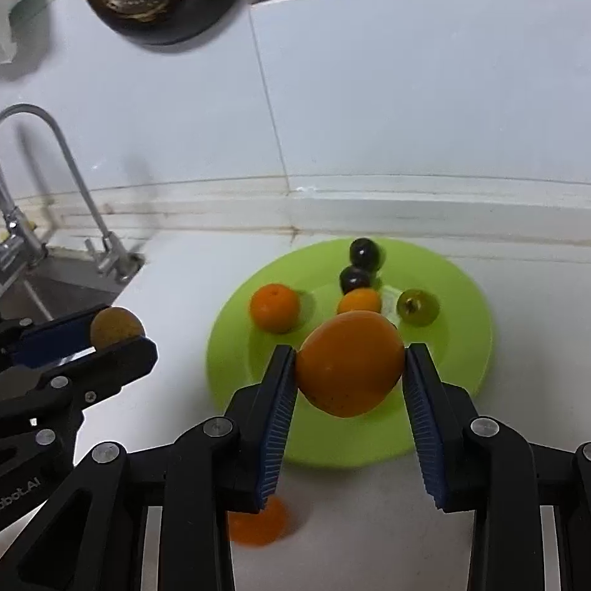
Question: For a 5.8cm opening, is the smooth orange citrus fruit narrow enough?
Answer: yes

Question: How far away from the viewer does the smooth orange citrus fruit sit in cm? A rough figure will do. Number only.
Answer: 10

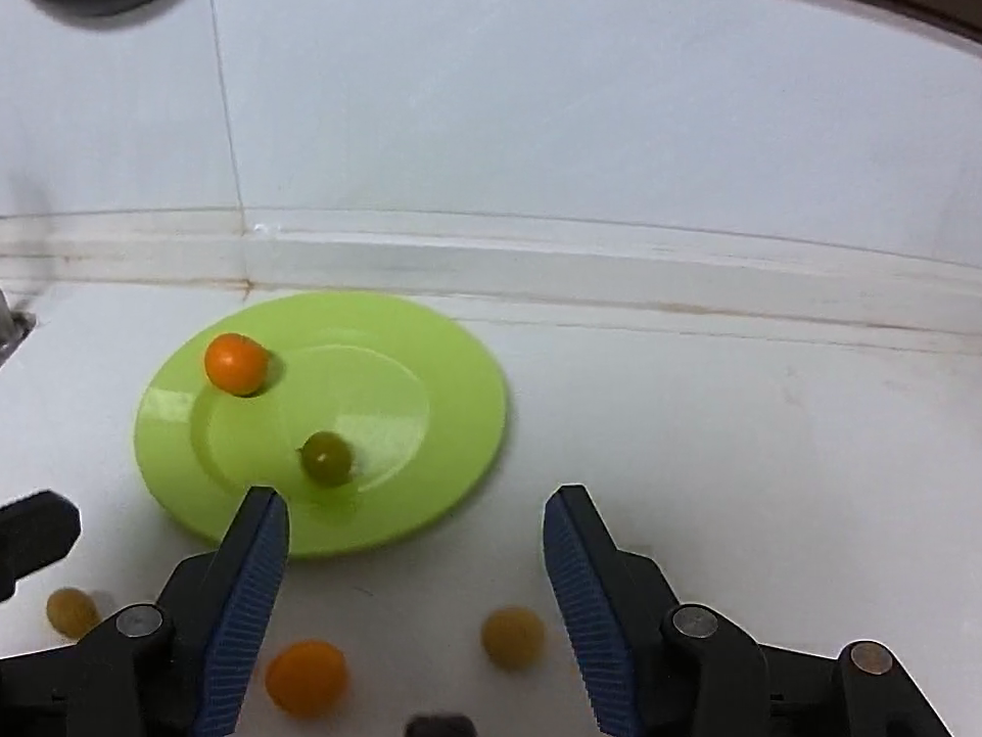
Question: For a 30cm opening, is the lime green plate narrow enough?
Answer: yes

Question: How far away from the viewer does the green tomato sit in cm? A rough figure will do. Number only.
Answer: 32

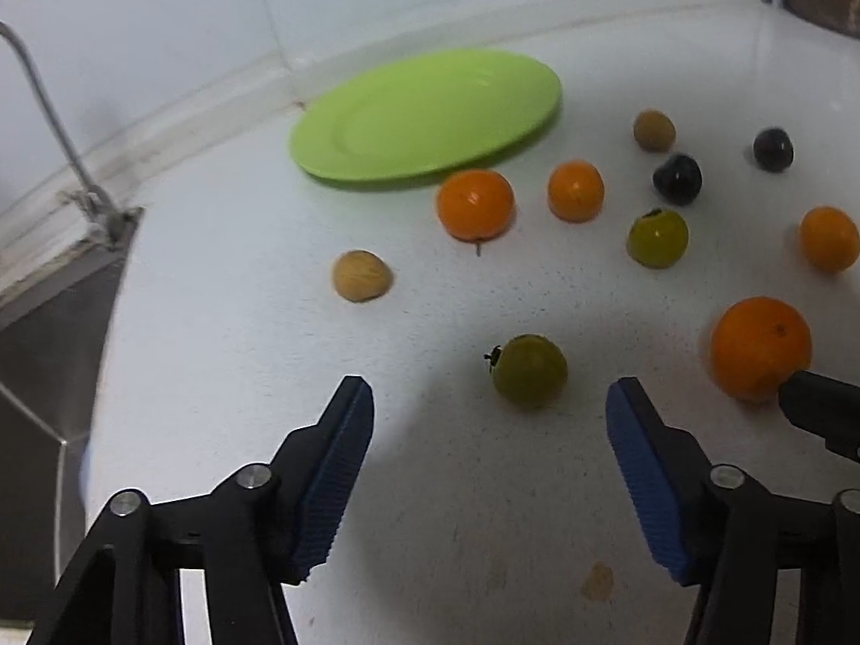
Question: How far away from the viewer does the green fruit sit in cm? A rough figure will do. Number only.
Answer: 16

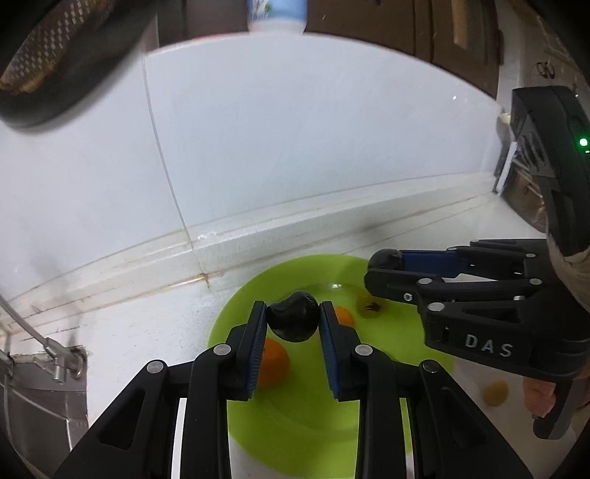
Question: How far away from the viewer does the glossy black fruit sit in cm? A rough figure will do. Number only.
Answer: 10

